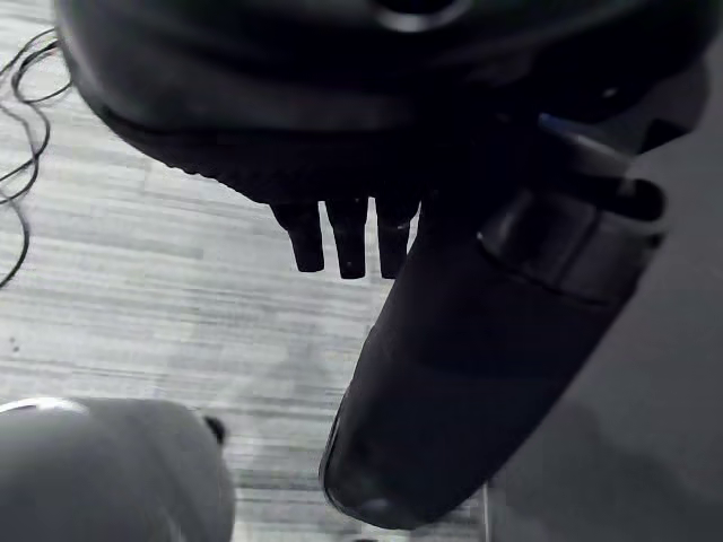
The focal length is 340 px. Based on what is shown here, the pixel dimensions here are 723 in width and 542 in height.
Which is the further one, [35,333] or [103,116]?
[35,333]

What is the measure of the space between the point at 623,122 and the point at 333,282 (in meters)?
0.631

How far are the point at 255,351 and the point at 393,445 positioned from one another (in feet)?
1.884

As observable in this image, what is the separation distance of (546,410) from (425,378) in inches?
0.90

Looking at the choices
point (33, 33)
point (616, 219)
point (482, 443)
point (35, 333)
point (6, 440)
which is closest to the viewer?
point (616, 219)

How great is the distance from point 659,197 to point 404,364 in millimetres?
97

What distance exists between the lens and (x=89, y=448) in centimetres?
17.3

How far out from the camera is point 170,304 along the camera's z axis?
56.8 cm

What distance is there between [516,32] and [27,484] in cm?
22.5

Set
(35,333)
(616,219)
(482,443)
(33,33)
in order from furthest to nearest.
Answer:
(33,33) → (35,333) → (482,443) → (616,219)

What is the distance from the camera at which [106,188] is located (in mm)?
623

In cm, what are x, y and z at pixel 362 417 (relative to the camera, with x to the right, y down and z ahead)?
(-0.3, 2.8, 7.3)

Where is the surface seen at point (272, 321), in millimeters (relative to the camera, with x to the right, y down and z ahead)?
(-188, 64, 621)

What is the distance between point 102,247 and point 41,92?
15.20 inches

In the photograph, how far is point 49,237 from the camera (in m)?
0.573

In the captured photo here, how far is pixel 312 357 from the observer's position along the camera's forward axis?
619mm

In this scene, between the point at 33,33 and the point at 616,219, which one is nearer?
the point at 616,219

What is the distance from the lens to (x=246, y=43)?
0.039 meters

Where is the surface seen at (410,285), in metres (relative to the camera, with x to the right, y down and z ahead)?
(0.006, 0.000, 0.057)

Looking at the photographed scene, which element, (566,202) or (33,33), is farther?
(33,33)

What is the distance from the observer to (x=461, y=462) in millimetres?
71

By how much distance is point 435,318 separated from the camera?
0.181ft

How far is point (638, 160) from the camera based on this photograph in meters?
0.158
